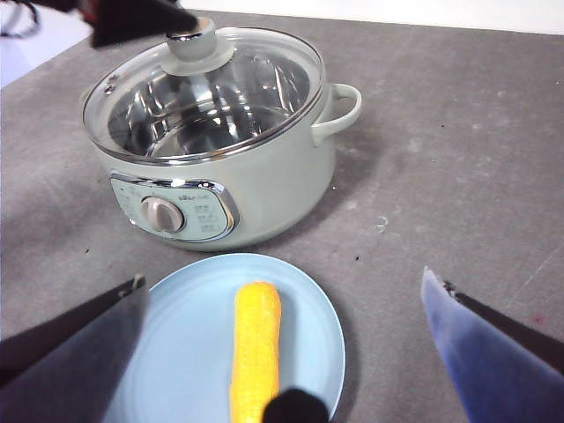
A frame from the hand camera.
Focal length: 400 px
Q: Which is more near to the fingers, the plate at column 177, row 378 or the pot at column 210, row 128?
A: The plate is nearest.
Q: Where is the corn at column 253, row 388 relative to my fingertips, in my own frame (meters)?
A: It needs 0.026 meters left, 0.157 meters down and 0.112 meters forward.
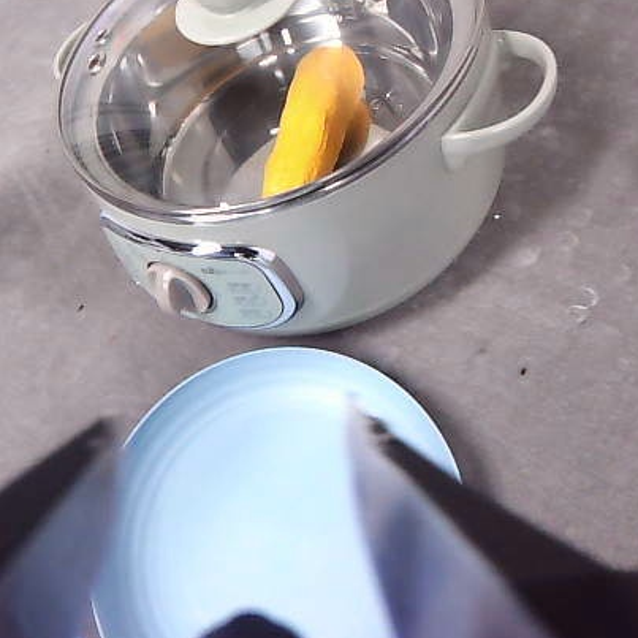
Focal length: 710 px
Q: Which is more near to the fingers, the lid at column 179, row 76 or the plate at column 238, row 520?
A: The plate is nearest.
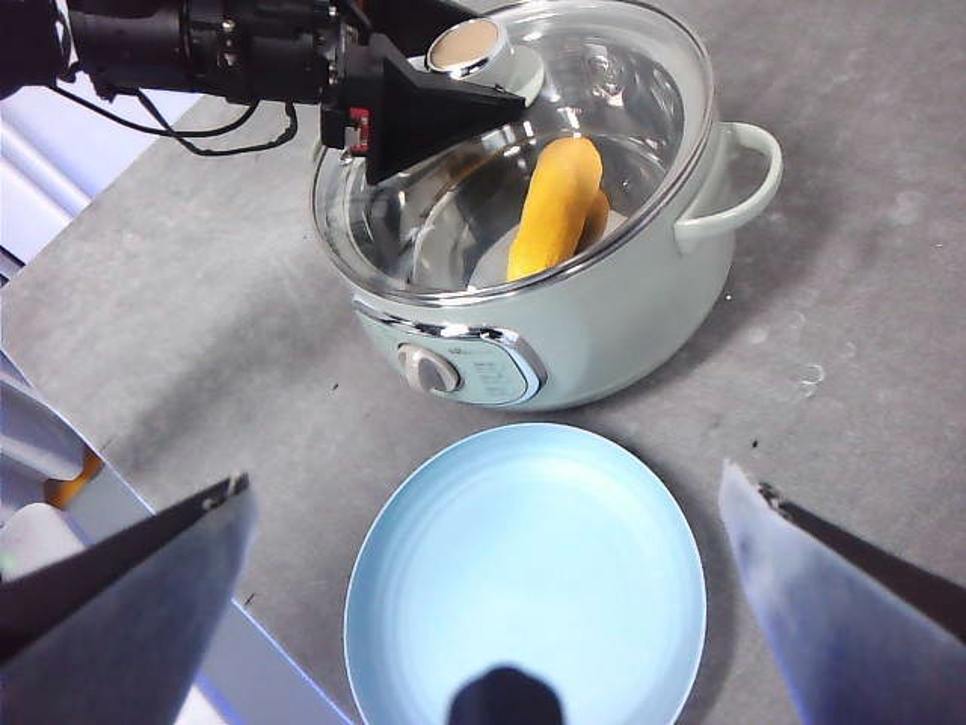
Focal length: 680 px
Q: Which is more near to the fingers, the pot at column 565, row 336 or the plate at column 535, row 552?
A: The pot is nearest.
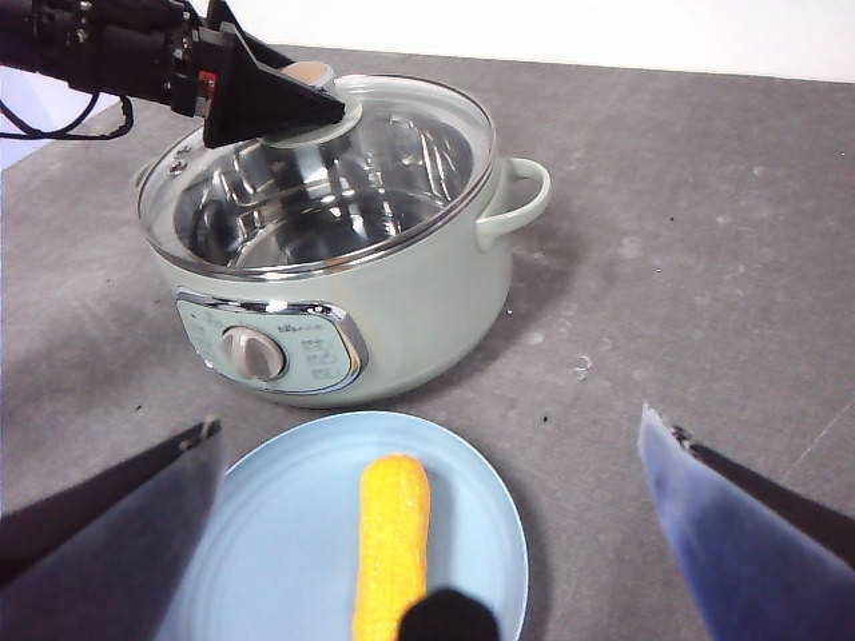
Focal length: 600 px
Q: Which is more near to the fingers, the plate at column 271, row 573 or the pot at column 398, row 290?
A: The pot is nearest.
